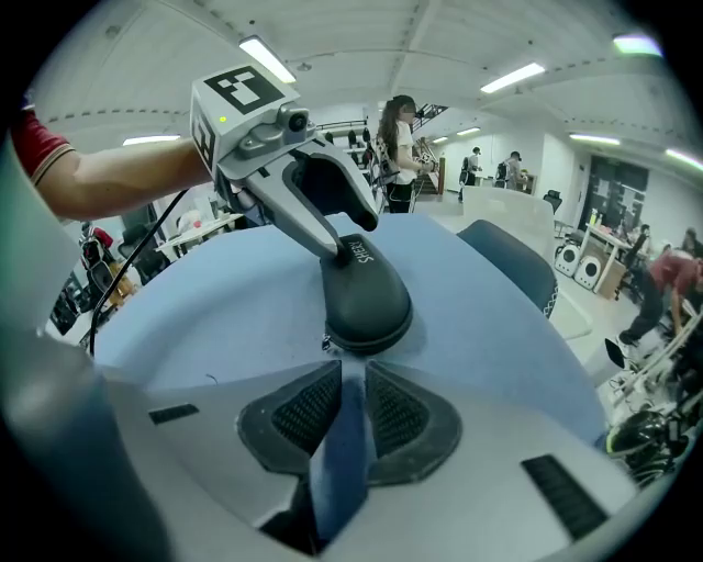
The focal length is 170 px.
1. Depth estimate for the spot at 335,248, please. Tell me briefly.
The depth is 12.6 cm.
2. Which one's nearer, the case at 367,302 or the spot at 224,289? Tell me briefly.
The case at 367,302 sits closer.
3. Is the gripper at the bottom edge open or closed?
Partly open
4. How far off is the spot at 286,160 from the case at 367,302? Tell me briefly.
About 13.8 cm, straight-line.
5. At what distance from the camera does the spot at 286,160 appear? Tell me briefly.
The spot at 286,160 sits about 11.9 cm away.
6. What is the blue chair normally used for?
It is used for sitting on.
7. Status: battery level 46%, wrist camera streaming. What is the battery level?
46%
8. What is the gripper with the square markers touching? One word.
Case
